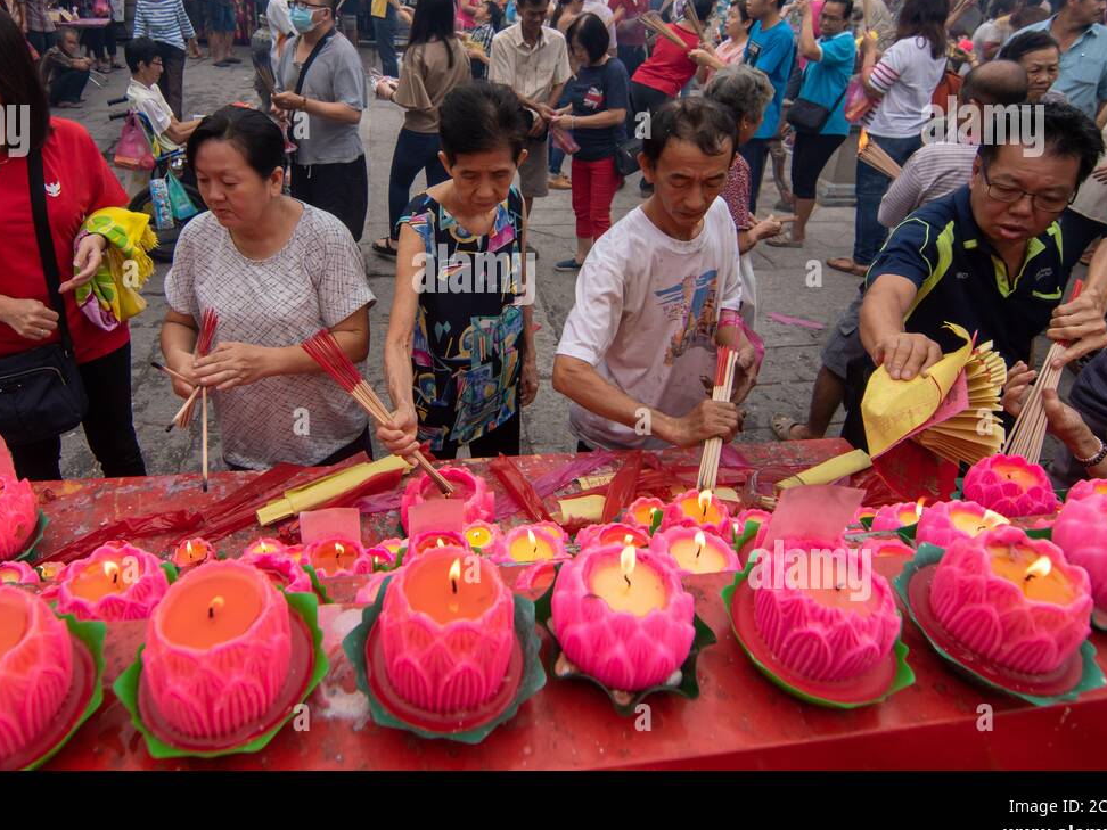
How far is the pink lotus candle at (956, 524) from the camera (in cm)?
132.8
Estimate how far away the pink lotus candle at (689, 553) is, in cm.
135.5
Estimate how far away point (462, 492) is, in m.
1.838
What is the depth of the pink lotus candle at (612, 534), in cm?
152.7
